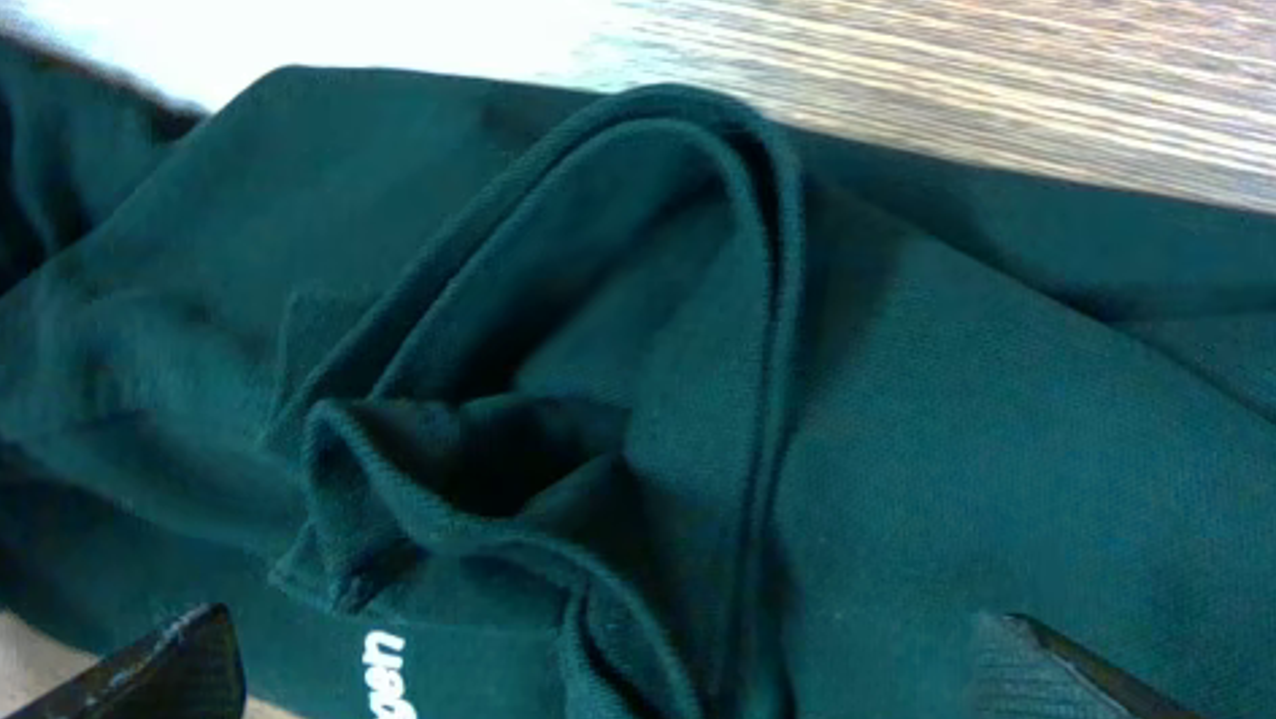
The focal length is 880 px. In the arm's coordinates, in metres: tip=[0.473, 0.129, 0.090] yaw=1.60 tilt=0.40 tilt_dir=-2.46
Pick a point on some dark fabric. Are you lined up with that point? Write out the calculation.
Dark fabric: pixel (642, 395)
Spot straight below the gripper: (717, 484)
Offset right in the picture ≈ -0.015 m
Offset up in the picture ≈ 0.015 m
Picture right, in the arm's axes = (cos(yaw), sin(yaw)) = (cos(1.60), sin(1.60)) = (-0.029, 1.000)
Picture up, in the arm's axes = (-sin(yaw), cos(yaw)) = (-1.000, -0.029)
Move = offset right * picture right + offset up * picture up = -0.015 * (-0.029, 1.000) + 0.015 * (-1.000, -0.029) = (-0.015, -0.015) m
Target = tip + move = (0.473, 0.129) + (-0.015, -0.015) = (0.458, 0.114) m
Length of the move = sqrt((-0.015)^2 + (-0.015)^2) = 0.021 m
Lined up (within 0.02 m)? 0.021 >= 0.02, so no
